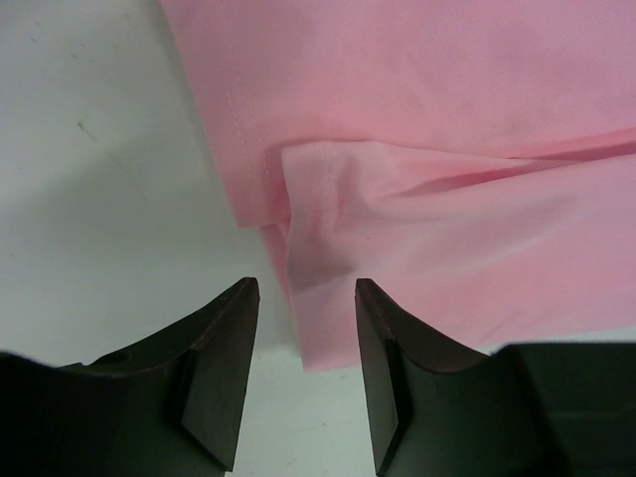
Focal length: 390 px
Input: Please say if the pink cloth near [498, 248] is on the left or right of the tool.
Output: Right
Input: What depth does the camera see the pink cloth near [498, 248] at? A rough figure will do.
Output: 168 mm
